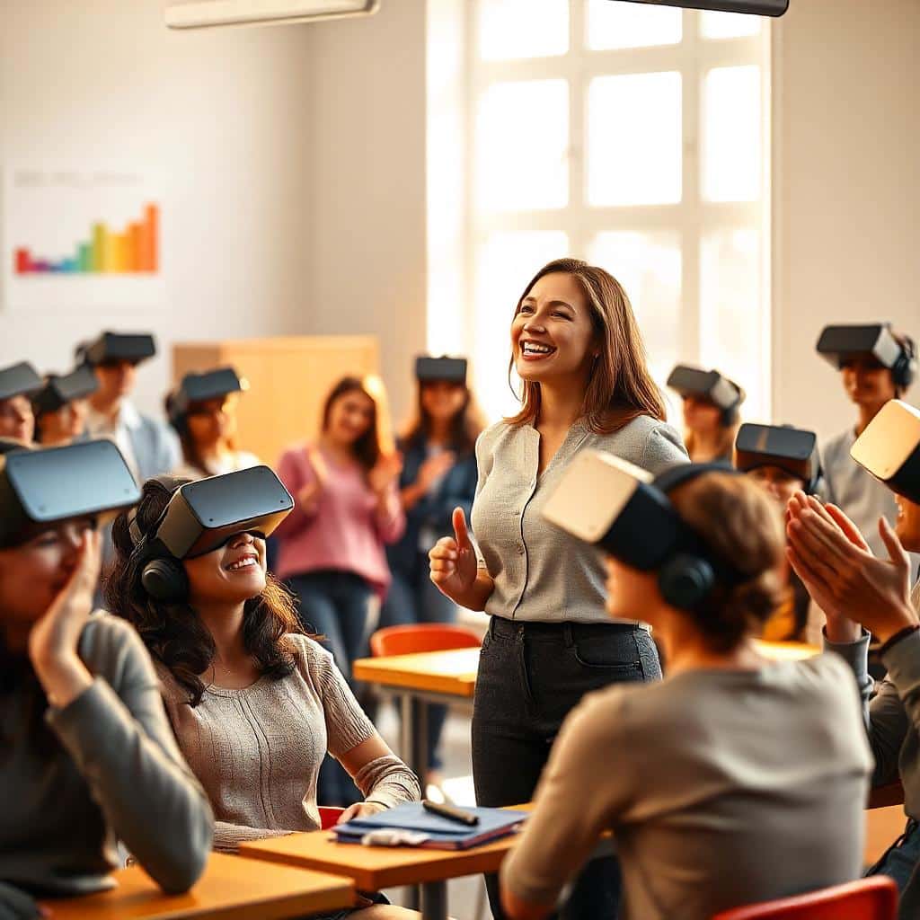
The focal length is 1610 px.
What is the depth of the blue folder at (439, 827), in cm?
250.0
